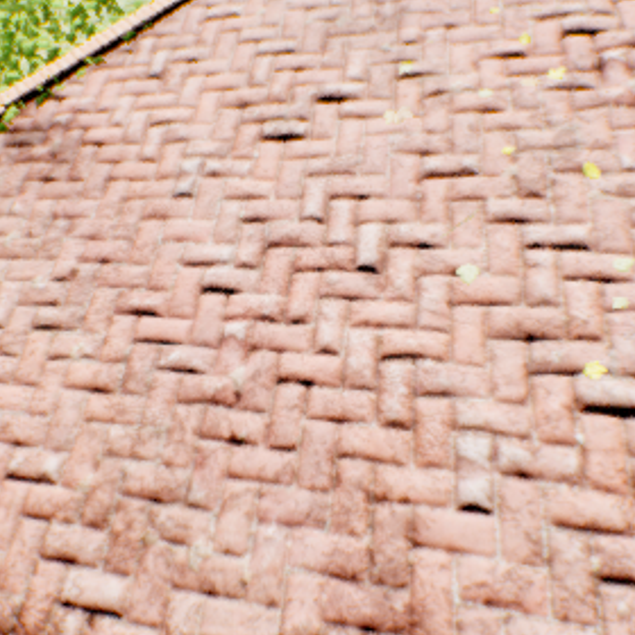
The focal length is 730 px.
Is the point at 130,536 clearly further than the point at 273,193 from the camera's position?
No

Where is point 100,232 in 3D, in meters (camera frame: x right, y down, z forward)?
(-1.32, -0.53, 4.33)

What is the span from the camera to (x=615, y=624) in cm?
260

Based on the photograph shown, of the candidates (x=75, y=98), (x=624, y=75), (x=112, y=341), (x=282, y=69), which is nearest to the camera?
(x=112, y=341)

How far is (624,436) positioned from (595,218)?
3.75ft

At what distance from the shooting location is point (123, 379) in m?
3.67

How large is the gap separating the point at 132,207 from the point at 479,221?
2081mm

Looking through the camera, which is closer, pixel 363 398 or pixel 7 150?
pixel 363 398

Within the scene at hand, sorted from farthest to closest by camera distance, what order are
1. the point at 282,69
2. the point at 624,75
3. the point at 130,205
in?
the point at 282,69, the point at 130,205, the point at 624,75

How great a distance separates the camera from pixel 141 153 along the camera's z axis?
15.3ft

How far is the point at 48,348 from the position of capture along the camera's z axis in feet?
12.8

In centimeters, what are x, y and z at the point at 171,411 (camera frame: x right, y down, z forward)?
(-72, 45, 350)

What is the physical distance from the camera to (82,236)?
4.35m

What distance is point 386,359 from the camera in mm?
3393

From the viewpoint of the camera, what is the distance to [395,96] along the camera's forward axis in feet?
14.5

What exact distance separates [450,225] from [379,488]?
1440 mm

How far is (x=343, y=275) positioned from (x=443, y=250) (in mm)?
516

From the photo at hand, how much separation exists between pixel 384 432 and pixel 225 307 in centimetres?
112

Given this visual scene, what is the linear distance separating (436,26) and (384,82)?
60 centimetres

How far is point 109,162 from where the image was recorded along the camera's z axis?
470 cm

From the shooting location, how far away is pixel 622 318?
3247mm

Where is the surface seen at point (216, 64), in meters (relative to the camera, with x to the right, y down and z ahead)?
(-0.72, -1.80, 5.05)

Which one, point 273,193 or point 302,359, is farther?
point 273,193
